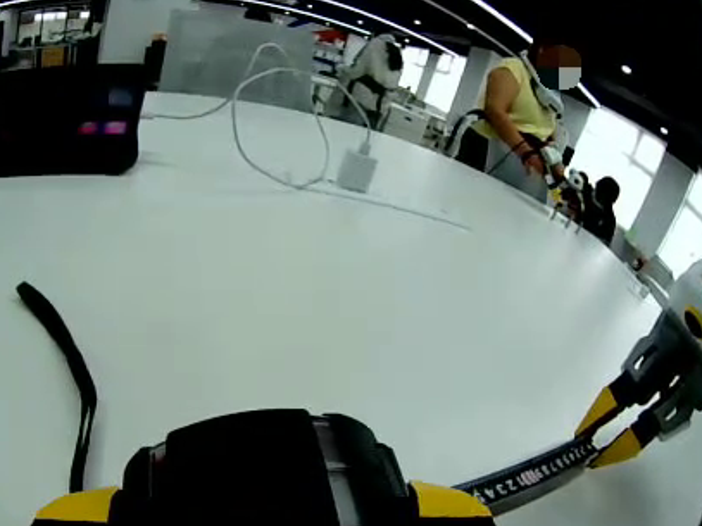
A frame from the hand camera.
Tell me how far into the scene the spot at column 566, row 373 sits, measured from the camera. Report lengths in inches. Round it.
Somewhere near 13 in.
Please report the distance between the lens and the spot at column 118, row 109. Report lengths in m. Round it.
0.33 m, roughly.
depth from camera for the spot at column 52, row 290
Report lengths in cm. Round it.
18 cm, roughly.
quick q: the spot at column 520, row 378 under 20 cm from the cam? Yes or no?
no
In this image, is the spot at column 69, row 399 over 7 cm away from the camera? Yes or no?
yes
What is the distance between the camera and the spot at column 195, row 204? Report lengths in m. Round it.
About 0.34 m from the camera.
